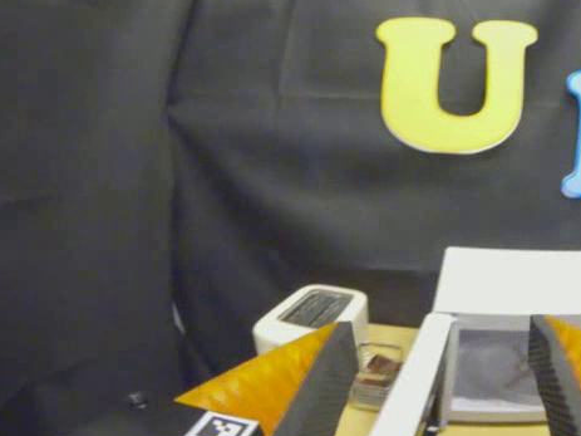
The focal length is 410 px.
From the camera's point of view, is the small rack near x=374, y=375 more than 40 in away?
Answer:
No.
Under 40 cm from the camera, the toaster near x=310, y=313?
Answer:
No.
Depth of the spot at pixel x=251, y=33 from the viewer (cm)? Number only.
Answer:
87.4
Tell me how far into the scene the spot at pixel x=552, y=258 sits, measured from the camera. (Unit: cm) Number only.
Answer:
54.7
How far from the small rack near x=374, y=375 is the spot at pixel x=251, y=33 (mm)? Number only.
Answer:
849
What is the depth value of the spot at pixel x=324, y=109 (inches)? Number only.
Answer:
33.3
